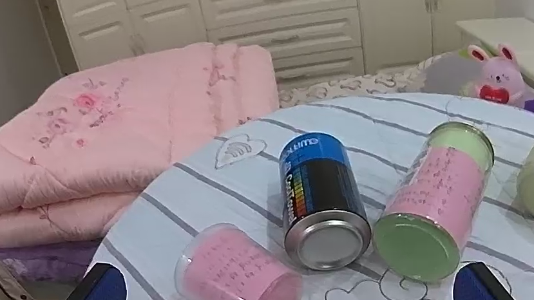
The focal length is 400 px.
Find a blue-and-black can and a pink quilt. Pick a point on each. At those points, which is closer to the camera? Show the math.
Blue-and-black can: pixel (326, 221), depth: about 27.4 cm
Pink quilt: pixel (61, 171), depth: about 82.1 cm
Comparison: 27.4 < 82.1
Answer: blue-and-black can
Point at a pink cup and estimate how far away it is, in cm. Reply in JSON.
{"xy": [225, 273], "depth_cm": 24.3}
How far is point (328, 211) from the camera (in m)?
0.273
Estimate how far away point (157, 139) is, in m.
0.930
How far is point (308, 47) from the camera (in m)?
2.009
